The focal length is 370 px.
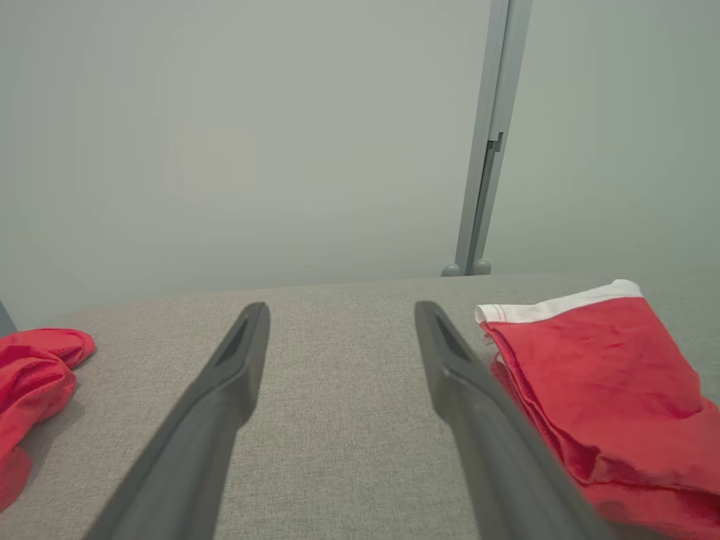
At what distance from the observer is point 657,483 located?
0.587 feet

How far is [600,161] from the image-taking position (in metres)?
0.735

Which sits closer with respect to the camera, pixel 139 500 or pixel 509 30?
pixel 139 500

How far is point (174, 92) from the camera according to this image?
23.17 inches

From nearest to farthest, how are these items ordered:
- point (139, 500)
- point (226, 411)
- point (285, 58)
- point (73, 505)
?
point (139, 500) < point (226, 411) < point (73, 505) < point (285, 58)

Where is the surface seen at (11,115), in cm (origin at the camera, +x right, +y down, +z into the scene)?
(-55.8, -24.9, 56.2)

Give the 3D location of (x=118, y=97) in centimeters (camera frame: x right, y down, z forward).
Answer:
(-38.5, -27.5, 57.8)

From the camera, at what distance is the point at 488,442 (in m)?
0.066

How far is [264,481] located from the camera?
0.225 m

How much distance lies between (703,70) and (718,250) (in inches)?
16.71

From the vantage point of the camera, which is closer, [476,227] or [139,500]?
[139,500]

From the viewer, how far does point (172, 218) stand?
675mm

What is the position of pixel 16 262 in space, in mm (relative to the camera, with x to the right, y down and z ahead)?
(-653, -16, 665)

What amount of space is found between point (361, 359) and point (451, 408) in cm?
25.2

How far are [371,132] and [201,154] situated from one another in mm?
297

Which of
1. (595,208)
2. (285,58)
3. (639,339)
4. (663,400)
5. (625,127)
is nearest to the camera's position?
(663,400)

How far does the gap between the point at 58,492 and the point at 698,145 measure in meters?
1.091

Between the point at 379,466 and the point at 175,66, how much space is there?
63.7 centimetres

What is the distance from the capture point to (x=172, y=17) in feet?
1.789

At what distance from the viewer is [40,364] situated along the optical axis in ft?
0.823

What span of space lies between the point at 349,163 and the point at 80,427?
0.551 metres

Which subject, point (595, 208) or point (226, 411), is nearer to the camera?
point (226, 411)

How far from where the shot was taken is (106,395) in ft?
0.952
